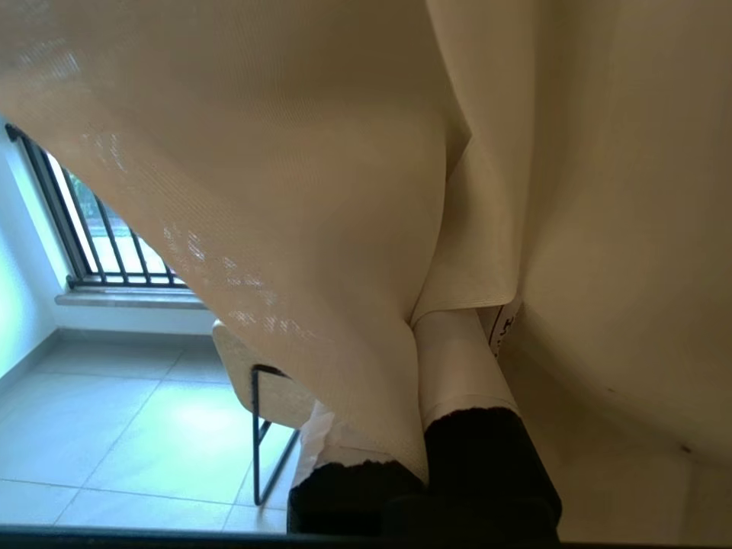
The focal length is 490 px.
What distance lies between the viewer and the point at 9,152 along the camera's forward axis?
214.4 centimetres

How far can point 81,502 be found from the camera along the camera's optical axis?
1755 mm

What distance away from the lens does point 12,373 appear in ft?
7.74

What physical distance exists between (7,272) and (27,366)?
19.43 inches

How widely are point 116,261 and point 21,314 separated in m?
0.51

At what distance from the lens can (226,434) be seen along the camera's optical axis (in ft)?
6.53

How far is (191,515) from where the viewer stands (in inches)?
66.06

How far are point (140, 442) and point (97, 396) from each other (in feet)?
1.39

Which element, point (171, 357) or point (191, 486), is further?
point (171, 357)

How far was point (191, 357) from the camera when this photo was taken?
8.011 feet

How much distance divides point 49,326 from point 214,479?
4.673ft

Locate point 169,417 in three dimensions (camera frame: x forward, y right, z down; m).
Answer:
(2.099, -0.852, 0.621)

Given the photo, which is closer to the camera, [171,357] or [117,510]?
[117,510]

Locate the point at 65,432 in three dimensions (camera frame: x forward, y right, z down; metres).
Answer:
(2.056, -1.286, 0.678)

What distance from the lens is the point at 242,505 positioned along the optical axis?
1.69 metres

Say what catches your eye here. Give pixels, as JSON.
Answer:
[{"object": "curtains", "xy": [298, 152]}]

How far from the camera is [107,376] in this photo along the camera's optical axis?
2353 mm
